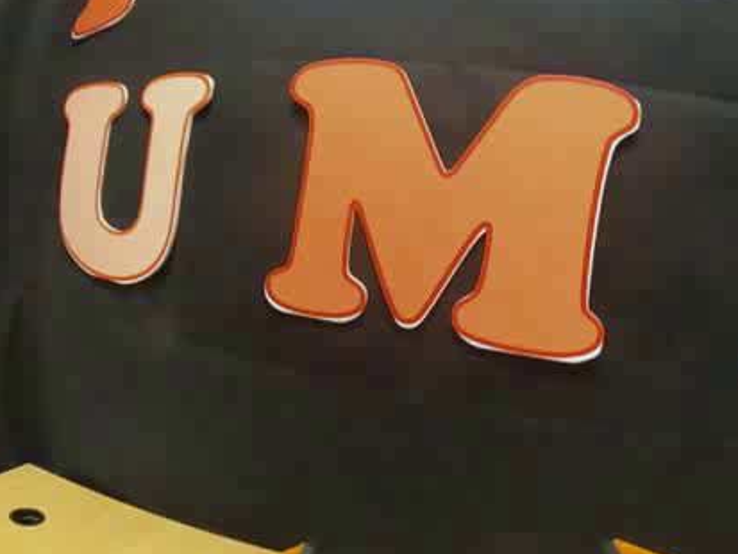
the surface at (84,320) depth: 27.1 in
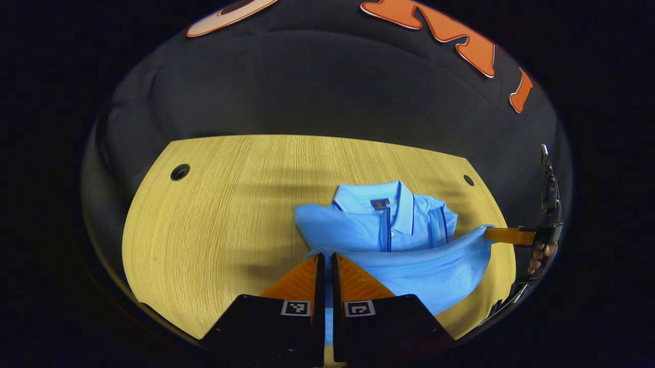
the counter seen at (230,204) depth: 9.9 in
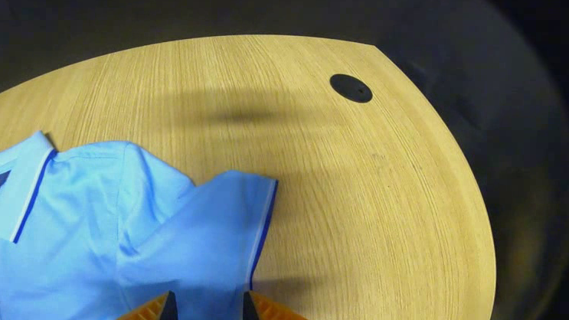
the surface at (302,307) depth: 5.4 in
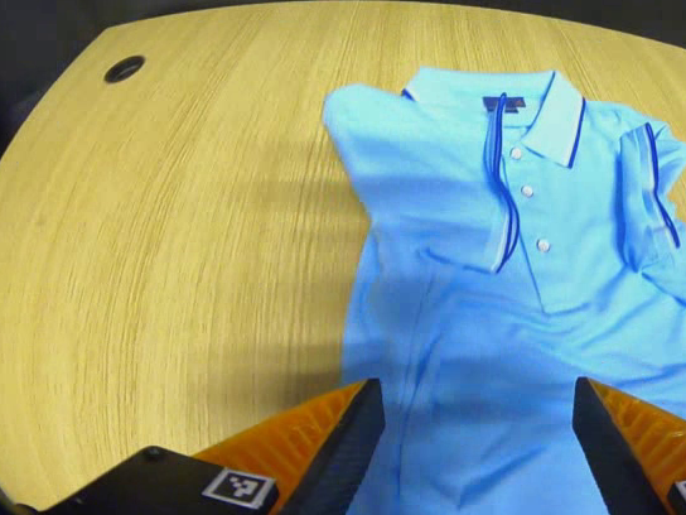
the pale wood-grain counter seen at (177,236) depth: 11.4 in
